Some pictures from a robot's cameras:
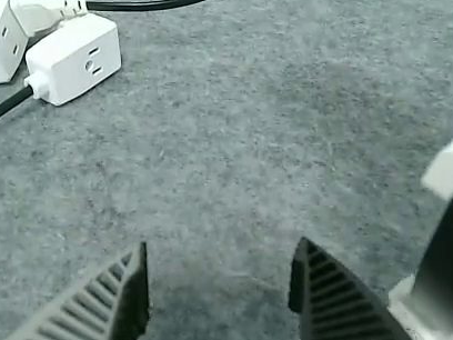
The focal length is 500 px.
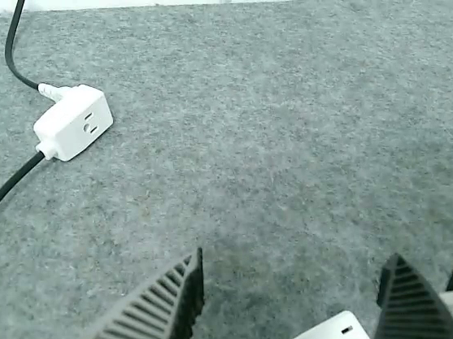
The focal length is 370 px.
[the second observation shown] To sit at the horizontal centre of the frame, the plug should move right.
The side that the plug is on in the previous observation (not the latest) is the left.
